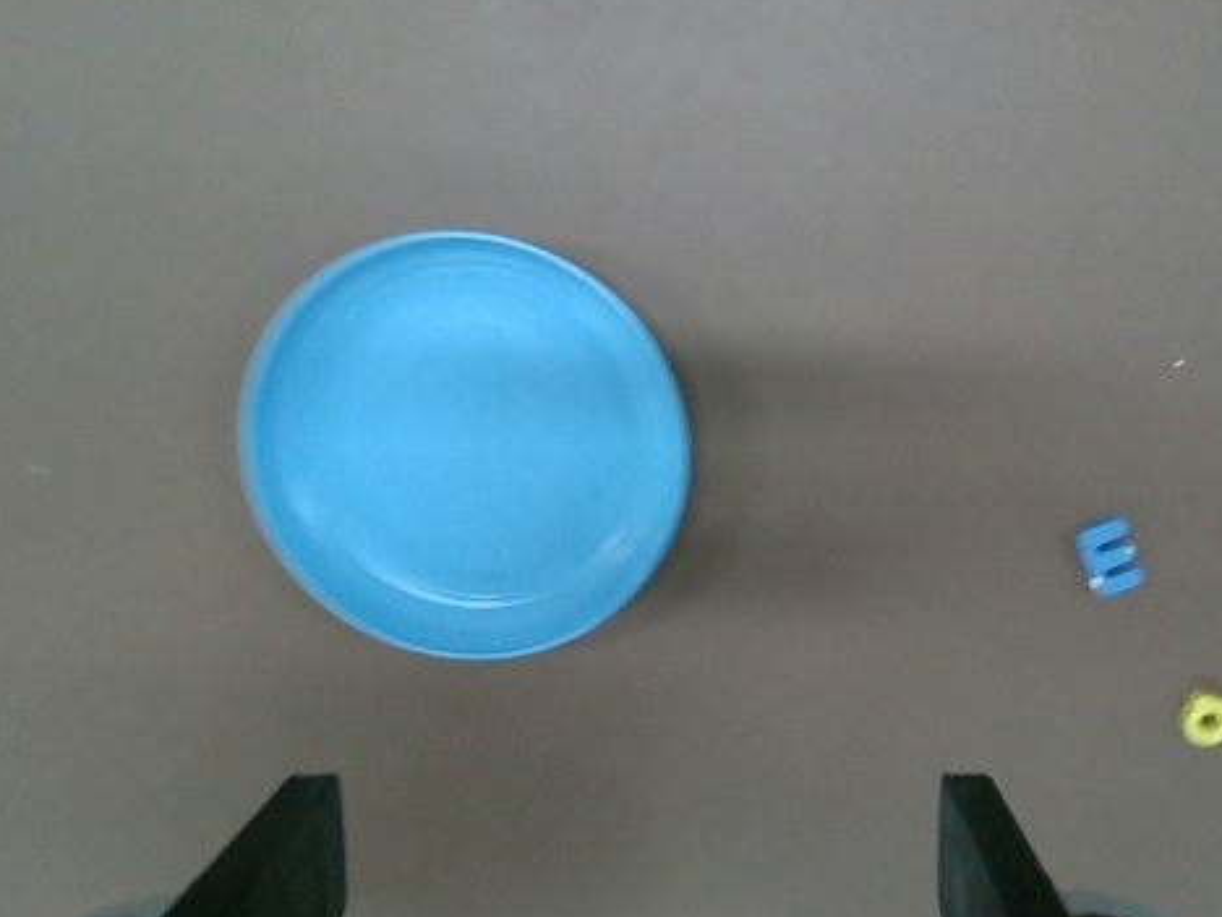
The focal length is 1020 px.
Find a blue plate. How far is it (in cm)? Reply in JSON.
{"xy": [466, 427], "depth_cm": 46.9}
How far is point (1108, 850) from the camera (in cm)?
52.9
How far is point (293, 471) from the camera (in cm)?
46.4
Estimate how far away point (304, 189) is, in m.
0.451
